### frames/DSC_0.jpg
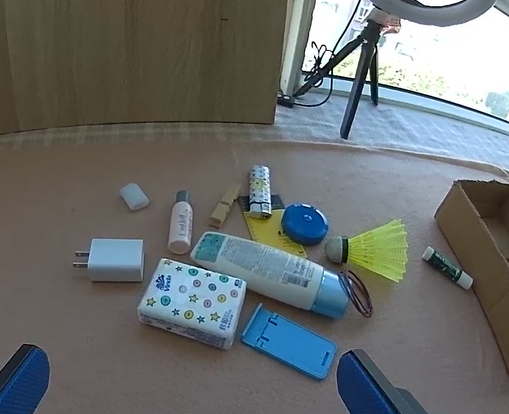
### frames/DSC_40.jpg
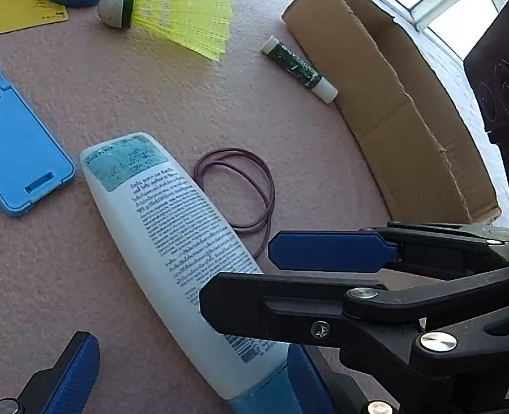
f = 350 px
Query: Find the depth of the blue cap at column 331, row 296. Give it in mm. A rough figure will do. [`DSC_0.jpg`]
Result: 282 mm.
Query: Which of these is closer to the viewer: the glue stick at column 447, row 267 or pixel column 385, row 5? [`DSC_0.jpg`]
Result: The glue stick at column 447, row 267.
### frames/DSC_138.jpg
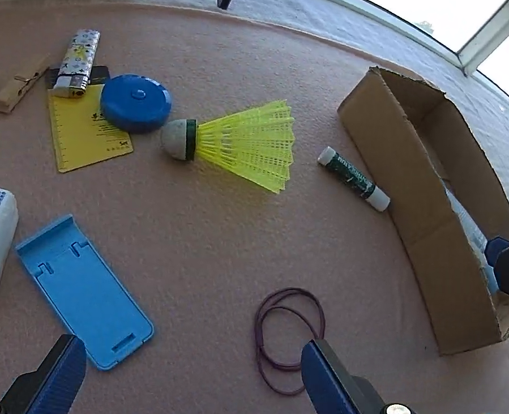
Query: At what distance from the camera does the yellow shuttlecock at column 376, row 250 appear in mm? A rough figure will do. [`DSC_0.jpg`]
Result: 318 mm.
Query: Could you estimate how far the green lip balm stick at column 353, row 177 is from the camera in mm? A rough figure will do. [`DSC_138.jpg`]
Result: 278 mm.
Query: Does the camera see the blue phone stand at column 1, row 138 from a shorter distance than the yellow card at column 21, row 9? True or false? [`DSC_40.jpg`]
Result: True.
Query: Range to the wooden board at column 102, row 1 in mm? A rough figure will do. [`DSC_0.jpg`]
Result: 362 mm.
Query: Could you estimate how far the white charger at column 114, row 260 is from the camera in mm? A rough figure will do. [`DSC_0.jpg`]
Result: 273 mm.
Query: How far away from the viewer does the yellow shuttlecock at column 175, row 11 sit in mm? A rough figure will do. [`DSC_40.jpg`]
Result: 178 mm.
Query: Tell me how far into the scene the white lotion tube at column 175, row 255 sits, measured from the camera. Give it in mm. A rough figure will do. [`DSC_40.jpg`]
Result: 121 mm.
